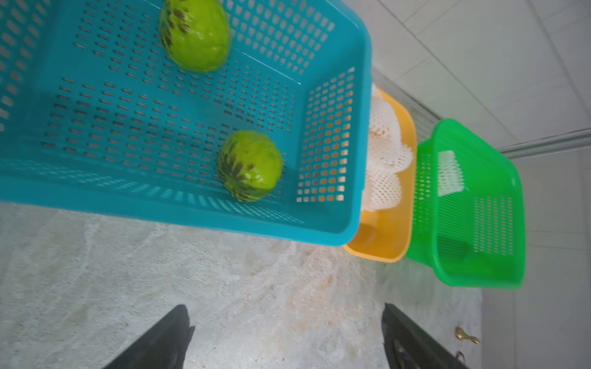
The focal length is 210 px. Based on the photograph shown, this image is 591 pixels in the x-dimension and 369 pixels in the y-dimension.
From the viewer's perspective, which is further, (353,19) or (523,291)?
(523,291)

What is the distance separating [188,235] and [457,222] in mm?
600

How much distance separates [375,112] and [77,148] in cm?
33.4

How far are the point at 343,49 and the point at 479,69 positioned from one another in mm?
345

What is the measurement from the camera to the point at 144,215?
135mm

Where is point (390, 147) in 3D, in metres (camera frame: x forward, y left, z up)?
(0.283, -0.142, 0.060)

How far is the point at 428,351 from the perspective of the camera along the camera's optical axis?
0.211 ft

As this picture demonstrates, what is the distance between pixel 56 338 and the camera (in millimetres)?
181

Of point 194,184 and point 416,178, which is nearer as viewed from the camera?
point 194,184

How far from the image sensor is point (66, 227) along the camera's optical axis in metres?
0.189

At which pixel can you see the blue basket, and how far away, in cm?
(359, 127), 23.9 cm

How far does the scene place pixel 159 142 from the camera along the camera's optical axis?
0.228 meters

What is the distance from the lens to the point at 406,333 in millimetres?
74

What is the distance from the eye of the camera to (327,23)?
0.256 m

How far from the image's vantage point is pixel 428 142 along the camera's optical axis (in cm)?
34.9

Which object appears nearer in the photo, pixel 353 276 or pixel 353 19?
pixel 353 19

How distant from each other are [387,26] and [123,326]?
56.8cm

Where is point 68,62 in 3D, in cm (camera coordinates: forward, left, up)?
(19.5, 20.6, 11.7)
